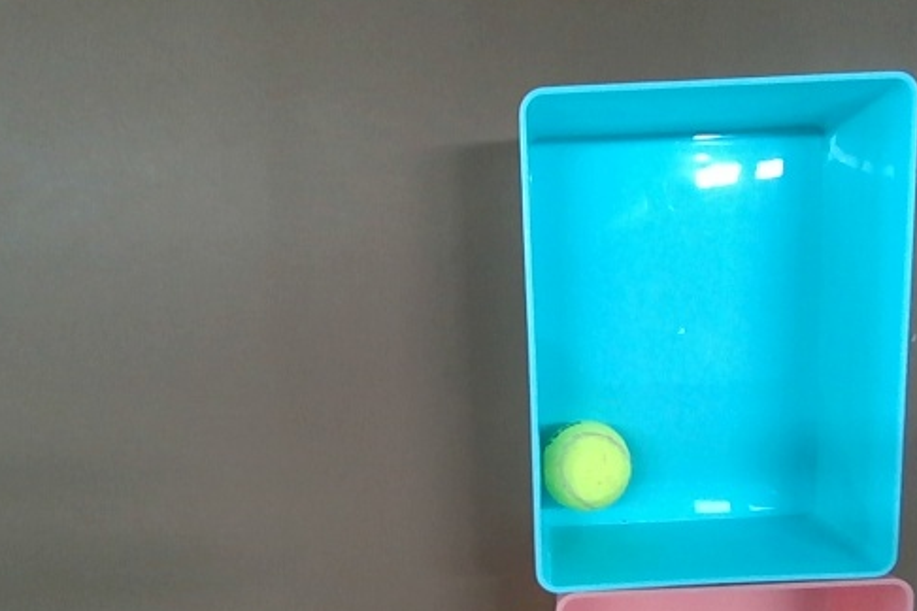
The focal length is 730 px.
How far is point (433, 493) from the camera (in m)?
0.585
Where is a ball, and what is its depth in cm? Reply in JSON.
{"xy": [587, 466], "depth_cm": 52.2}
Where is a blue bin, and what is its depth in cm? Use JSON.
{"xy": [723, 281], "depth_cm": 55.8}
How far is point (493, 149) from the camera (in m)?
0.542
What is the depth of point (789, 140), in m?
0.540
